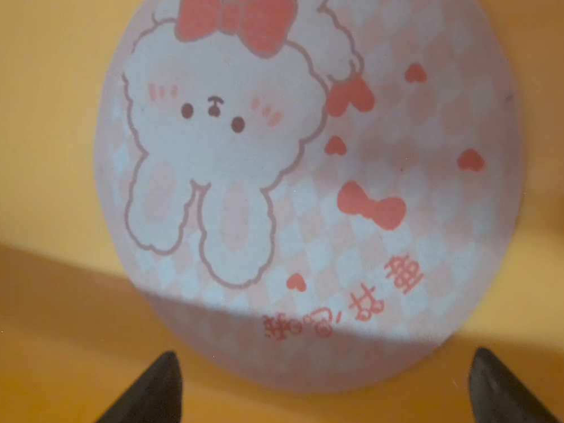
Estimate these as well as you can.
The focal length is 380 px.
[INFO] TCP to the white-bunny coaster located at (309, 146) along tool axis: 0.068 metres.
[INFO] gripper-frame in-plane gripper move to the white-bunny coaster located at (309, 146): Left by 0.010 metres, up by 0.027 metres.
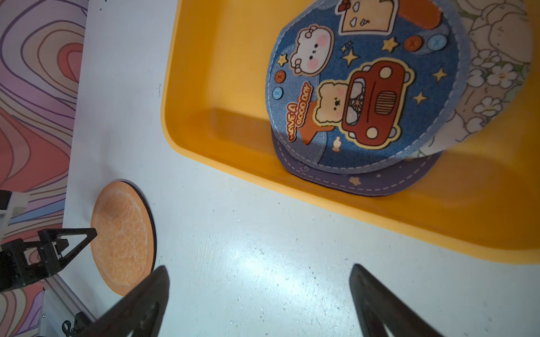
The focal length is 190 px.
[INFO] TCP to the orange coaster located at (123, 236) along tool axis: 0.216 metres.
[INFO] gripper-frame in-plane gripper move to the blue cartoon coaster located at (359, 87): Right by 0.092 metres, up by 0.071 metres.
